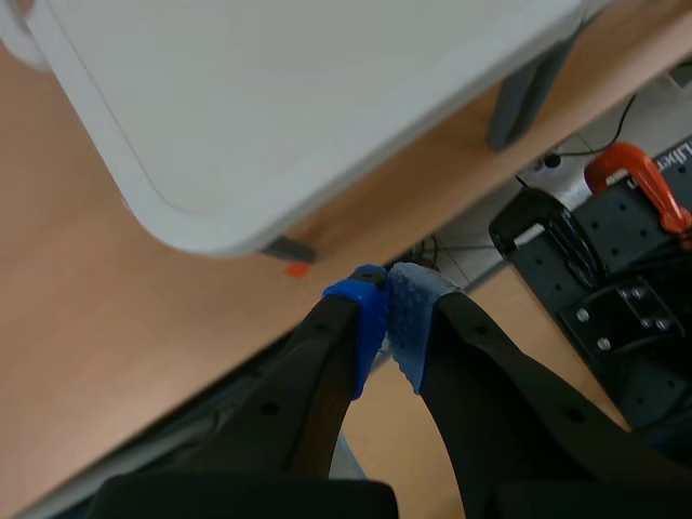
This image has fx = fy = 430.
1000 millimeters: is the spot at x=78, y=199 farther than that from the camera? No.
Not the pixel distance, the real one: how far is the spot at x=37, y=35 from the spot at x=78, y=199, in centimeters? They're about 29.8 centimeters apart.
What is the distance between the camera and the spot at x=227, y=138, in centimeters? 24.5 centimeters from the camera.
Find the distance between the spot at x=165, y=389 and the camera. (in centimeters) Its depth is about 48.4 centimeters.
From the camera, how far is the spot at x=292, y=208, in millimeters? It's 242 millimeters away.
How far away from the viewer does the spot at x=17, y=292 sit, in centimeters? That's 53.9 centimeters.
